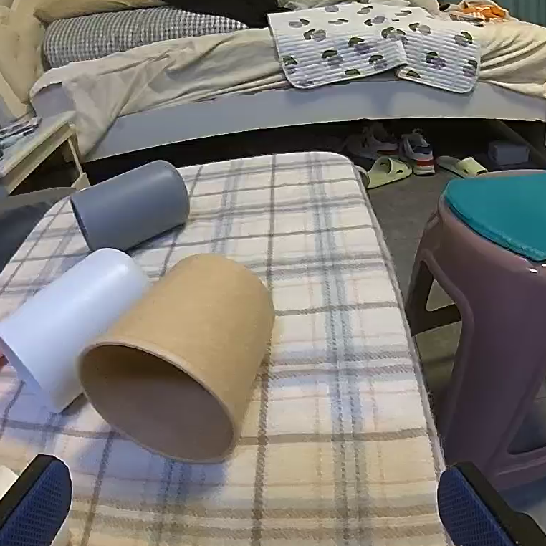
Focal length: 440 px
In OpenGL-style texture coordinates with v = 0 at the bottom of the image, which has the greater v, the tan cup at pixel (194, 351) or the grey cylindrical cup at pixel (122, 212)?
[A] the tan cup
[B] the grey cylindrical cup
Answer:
B
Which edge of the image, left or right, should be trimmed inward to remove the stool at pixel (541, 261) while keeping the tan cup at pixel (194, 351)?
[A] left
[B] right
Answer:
B
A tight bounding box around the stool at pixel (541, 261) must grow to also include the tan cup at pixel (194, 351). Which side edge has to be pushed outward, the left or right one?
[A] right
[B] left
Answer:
B
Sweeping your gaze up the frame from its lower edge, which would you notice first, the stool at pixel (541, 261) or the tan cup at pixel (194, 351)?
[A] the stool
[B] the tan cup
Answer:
B
